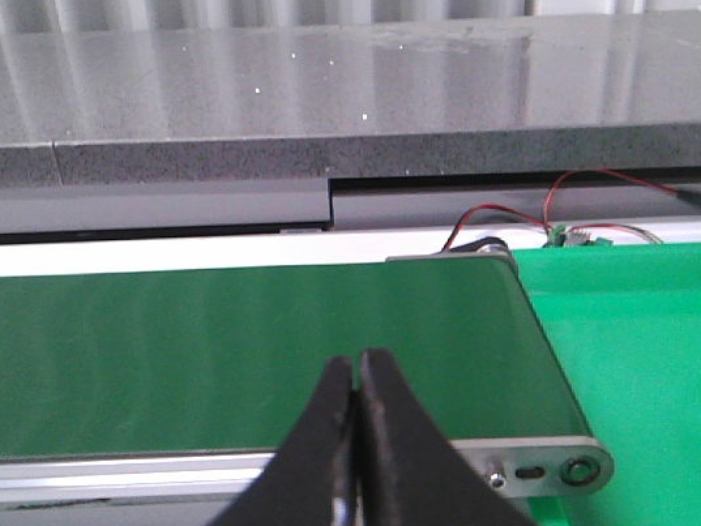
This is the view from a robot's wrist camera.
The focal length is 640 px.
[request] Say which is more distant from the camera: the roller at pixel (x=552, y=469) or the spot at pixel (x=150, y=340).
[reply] the spot at pixel (x=150, y=340)
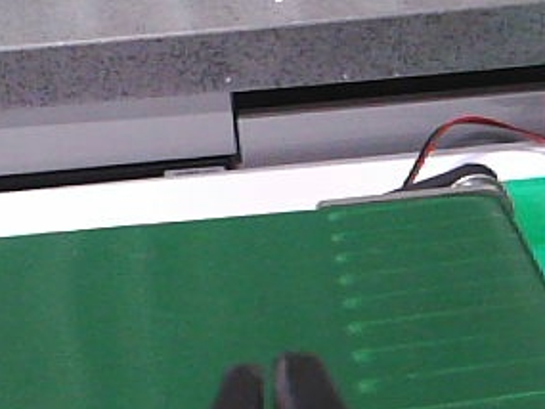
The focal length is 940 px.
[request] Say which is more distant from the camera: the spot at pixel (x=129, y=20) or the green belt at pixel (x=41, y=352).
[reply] the spot at pixel (x=129, y=20)
